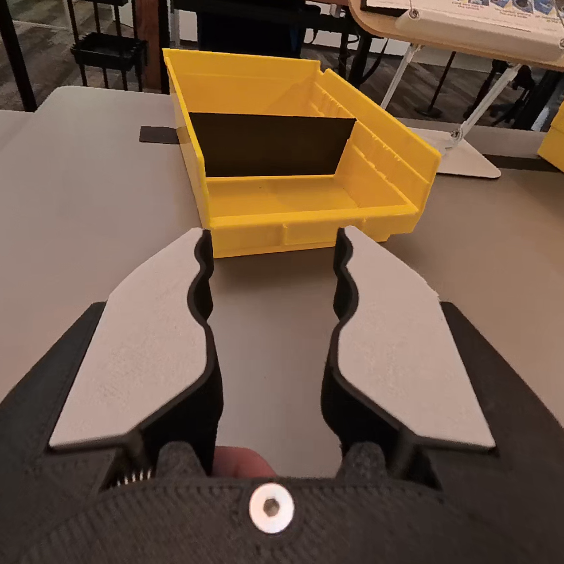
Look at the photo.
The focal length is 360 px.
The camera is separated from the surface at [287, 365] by 25.8 centimeters.
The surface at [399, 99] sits 324.8 centimeters from the camera.
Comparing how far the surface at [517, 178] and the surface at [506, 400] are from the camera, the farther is the surface at [517, 178].
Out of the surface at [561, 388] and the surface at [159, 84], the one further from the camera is the surface at [159, 84].
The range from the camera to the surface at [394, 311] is 8.9 centimeters.
